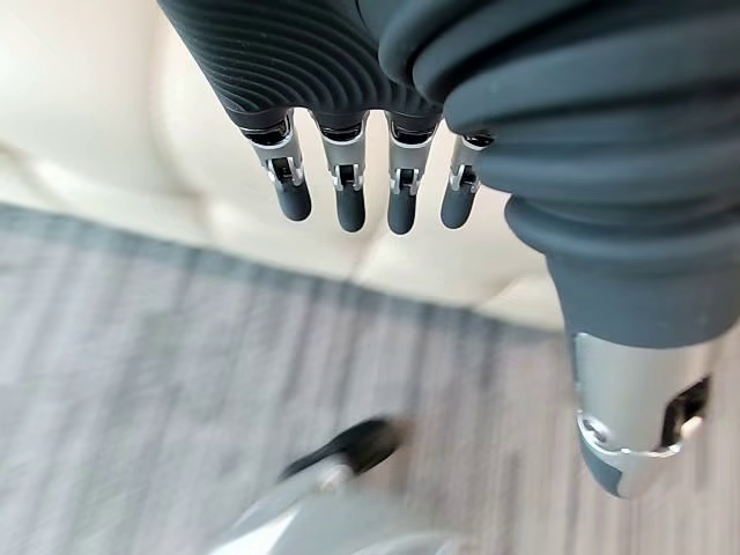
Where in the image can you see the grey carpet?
(140, 348)

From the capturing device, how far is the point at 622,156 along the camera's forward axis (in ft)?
0.147

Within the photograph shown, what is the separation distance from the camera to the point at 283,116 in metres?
0.099

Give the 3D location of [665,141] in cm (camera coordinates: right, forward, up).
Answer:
(3.4, 4.2, 1.8)

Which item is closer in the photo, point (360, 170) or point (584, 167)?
point (584, 167)

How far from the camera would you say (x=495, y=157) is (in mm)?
56

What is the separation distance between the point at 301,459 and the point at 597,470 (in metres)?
0.539

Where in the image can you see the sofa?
(103,128)

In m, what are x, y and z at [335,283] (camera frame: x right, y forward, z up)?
(-0.074, 0.637, 0.025)

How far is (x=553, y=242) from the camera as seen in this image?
6.0 centimetres

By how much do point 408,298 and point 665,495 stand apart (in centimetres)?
64.4

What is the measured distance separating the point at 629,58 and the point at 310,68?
0.183ft

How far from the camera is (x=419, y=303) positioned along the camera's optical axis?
0.665 m

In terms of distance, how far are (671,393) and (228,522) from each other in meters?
0.596

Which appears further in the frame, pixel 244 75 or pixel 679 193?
pixel 244 75

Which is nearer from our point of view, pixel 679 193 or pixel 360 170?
pixel 679 193

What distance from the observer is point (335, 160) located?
141mm

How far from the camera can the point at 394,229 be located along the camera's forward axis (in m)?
0.183

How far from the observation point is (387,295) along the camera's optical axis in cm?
65.5
